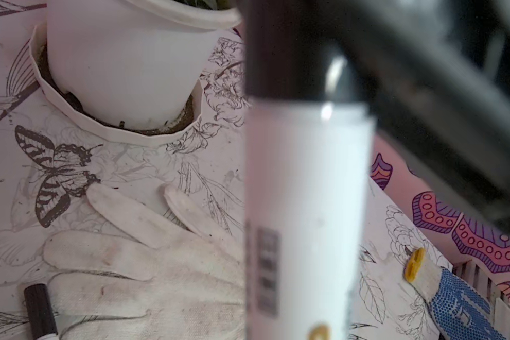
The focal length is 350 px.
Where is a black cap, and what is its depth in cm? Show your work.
Position in the image: (36, 293)
Opposite edges: (33, 285), (45, 335)
Size in pixels = sqrt((45 - 33)**2 + (335 - 285)**2) = 51 px
Real size ~ 3.2 cm
Distance = focal length * real size / size in pixels = 350 * 3.2 / 51 = 22.0 cm
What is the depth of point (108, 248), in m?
0.27
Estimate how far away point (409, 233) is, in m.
0.53
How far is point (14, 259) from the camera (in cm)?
24.1
